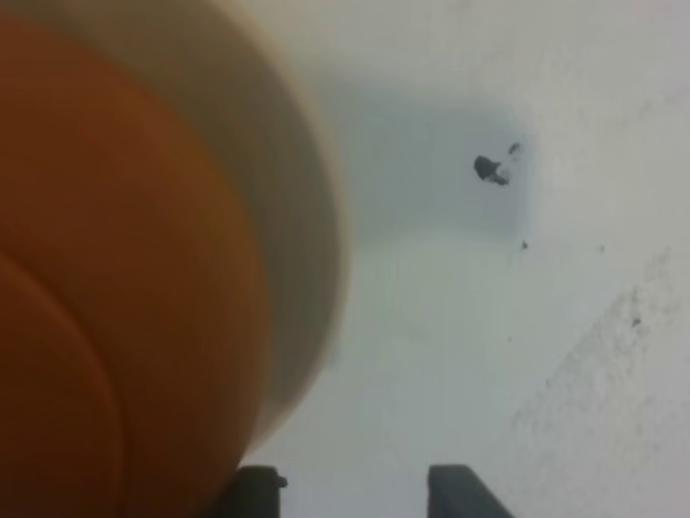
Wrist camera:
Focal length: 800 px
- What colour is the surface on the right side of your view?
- It is whitish, with some dark specks and smudges.
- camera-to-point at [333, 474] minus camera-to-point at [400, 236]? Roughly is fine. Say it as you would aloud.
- one inch
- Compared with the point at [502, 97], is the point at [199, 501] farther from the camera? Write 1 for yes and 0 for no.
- 0
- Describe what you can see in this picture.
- A blurry, rounded object with a pale rim fills the left side, above a whitish surface with dark marks, and two dark gripper tips show at the bottom edge.
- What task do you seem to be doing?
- Unclear, possibly handling a round object
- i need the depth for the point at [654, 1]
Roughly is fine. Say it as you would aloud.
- five inches
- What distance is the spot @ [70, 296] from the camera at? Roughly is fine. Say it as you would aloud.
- three inches
